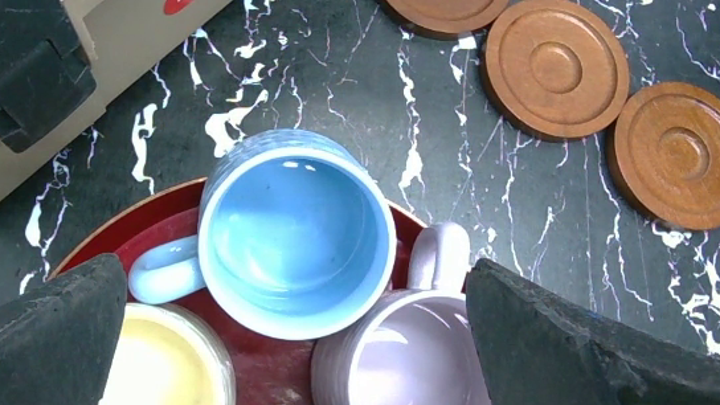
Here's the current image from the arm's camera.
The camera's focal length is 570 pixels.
### Hey, quick one: is the light blue mug seen at (287,253) or the mauve mug seen at (401,392) closer to the gripper's fingertips?
[1] the mauve mug [2] the light blue mug
2

### To open up space between the gripper and the wooden coaster seen at (557,66), which way should the gripper move sideways?
[1] left [2] right
1

### Is the wooden coaster seen at (557,66) down or up from the light blue mug seen at (287,253) as it appears in the image?
[1] down [2] up
2

